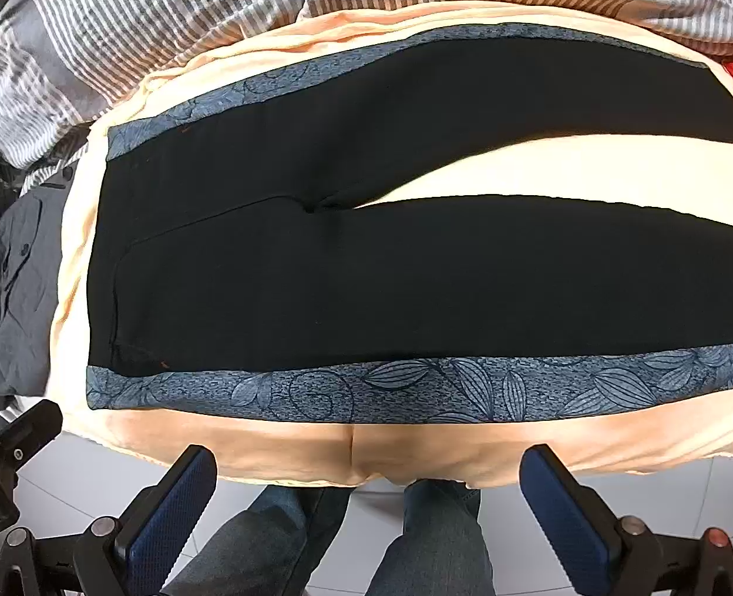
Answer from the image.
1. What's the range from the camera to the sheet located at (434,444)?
Estimated at 25.2cm.
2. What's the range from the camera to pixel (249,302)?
Estimated at 27.3cm.
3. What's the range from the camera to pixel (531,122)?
Estimated at 25.8cm.
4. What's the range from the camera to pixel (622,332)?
Estimated at 22.3cm.
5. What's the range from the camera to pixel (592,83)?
Estimated at 24.6cm.
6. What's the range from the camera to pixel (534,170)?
Estimated at 26.4cm.
